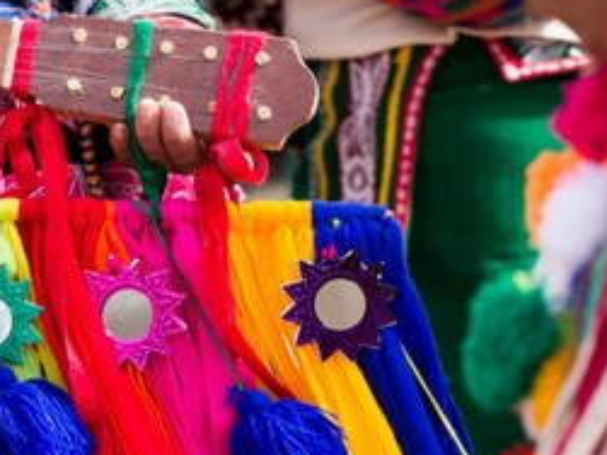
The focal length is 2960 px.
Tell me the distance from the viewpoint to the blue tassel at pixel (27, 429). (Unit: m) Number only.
1.83
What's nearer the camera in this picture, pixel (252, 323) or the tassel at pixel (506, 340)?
tassel at pixel (506, 340)
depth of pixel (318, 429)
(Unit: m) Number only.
1.86
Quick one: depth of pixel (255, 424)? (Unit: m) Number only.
1.86
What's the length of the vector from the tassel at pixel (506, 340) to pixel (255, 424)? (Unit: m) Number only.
0.45
